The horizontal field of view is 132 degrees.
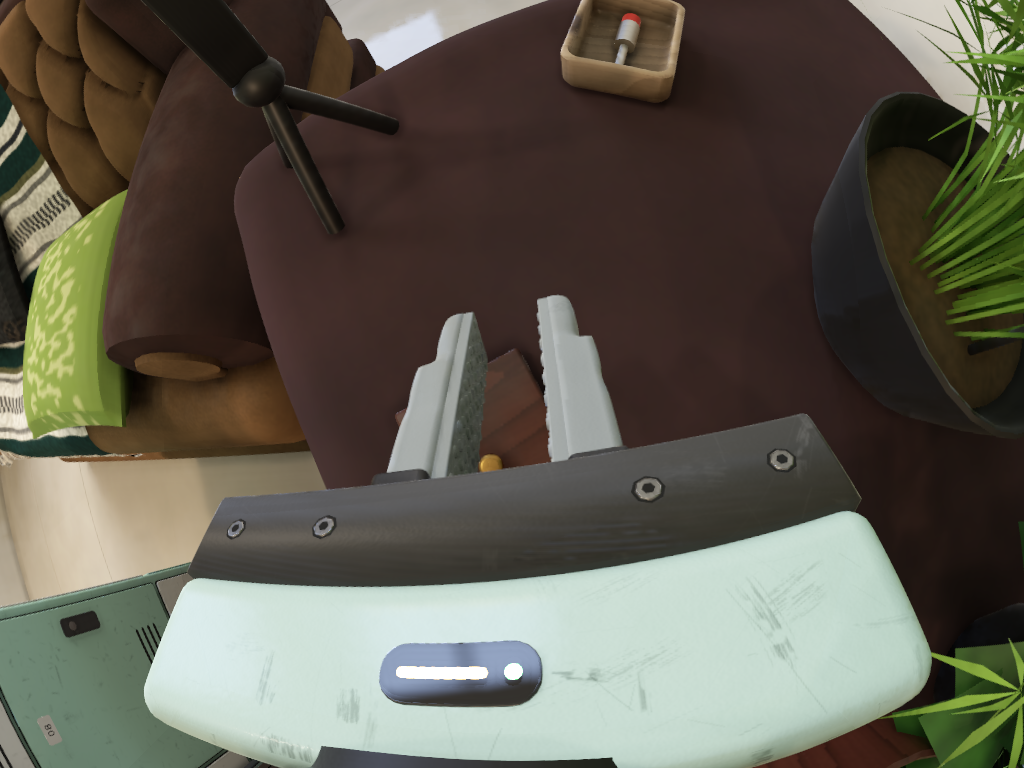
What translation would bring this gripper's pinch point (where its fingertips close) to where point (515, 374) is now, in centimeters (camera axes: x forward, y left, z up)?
(6.8, -0.2, -1.4)

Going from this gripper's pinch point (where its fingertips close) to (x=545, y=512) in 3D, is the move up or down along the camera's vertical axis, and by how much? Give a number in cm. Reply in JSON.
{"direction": "down", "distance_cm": 3.6}

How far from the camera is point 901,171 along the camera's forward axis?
0.136 meters

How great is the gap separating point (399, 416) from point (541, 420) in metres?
0.074

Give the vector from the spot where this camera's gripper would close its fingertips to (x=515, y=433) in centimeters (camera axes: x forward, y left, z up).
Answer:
(6.5, -0.2, -4.3)

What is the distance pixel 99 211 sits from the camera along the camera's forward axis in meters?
0.468

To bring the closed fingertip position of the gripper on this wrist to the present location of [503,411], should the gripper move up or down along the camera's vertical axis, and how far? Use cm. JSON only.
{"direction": "down", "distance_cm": 3.2}

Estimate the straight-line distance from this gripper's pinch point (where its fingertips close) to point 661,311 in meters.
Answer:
0.104

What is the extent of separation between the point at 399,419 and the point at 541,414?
74 mm

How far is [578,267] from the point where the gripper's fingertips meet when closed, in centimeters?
9.4

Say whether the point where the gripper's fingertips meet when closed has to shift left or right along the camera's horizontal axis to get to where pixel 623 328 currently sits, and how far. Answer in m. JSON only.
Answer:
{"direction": "right", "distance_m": 0.057}

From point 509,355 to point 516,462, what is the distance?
5.3 centimetres

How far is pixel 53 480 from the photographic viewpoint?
1.155 metres

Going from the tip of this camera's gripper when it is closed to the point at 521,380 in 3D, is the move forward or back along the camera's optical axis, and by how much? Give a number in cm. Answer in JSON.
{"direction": "forward", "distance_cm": 6.8}

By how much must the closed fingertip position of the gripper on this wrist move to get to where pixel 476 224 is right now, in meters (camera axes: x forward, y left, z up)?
(0.087, 0.020, 0.071)

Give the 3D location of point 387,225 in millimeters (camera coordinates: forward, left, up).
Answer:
(247, 74, 94)

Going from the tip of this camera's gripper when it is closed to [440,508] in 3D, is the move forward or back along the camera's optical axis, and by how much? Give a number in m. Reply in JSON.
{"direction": "back", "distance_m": 0.087}

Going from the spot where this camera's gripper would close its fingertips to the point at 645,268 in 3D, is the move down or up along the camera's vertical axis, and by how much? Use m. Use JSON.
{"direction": "up", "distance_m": 0.042}

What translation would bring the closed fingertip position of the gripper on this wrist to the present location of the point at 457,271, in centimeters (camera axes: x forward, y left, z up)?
(8.5, 3.0, 4.3)

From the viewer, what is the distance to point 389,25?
3.623 ft
